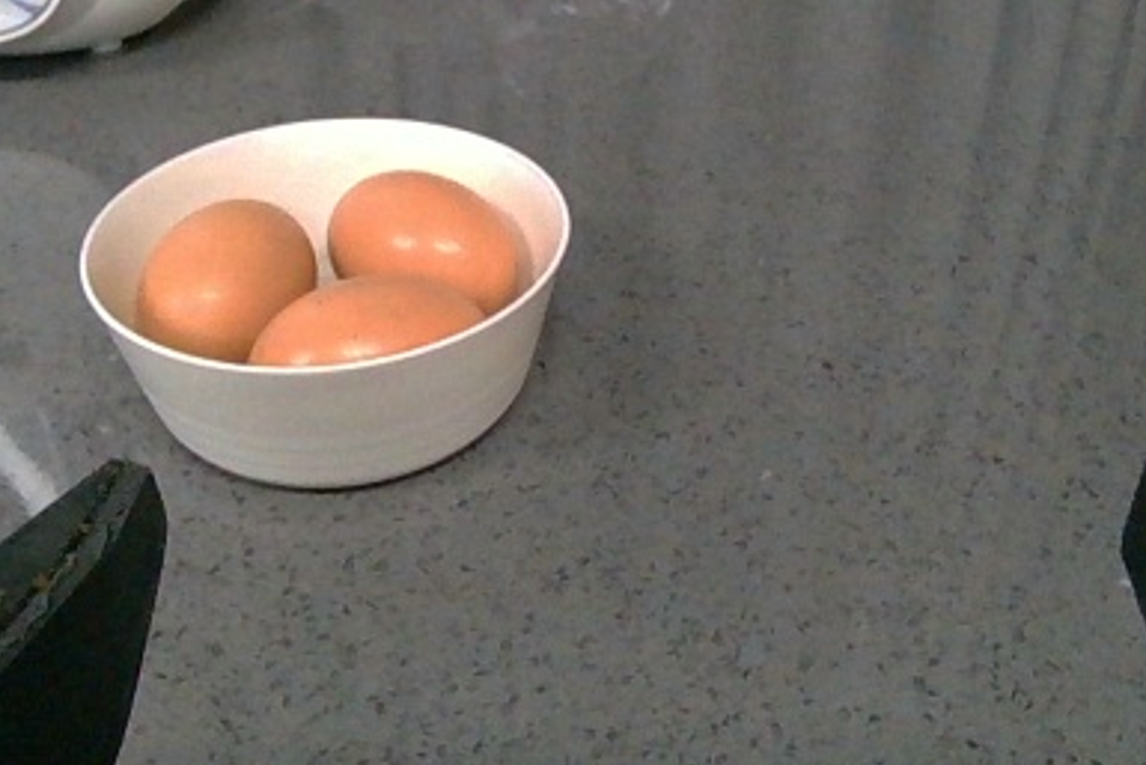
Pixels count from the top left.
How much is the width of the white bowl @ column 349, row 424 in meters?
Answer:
0.105
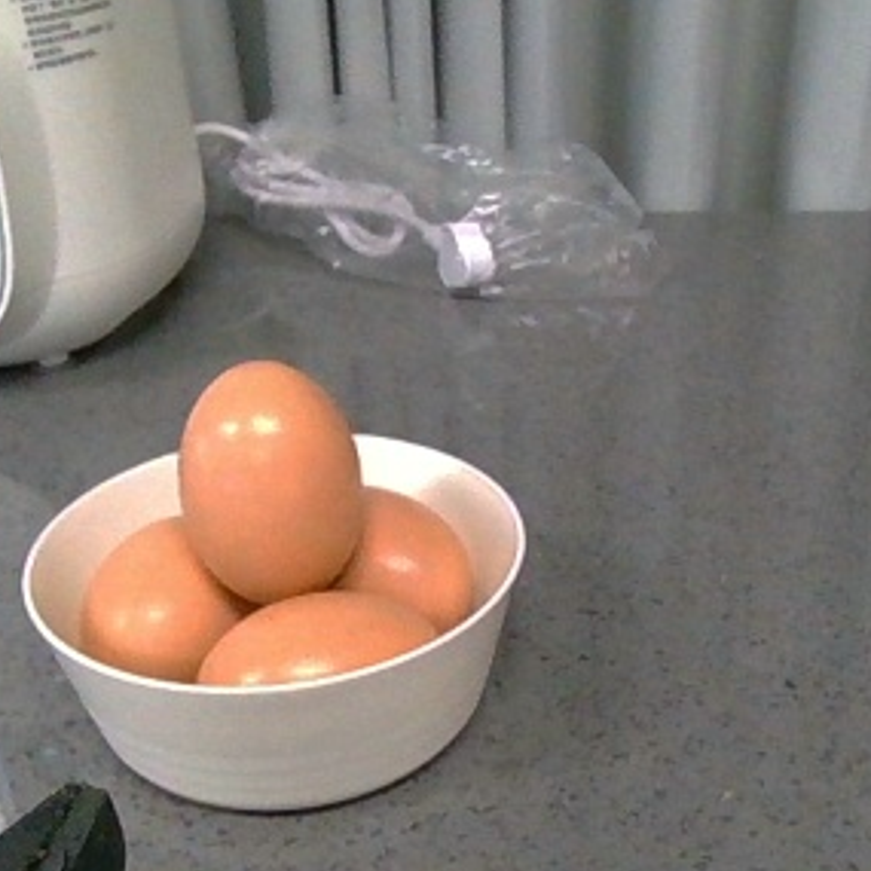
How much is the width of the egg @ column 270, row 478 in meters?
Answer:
0.040
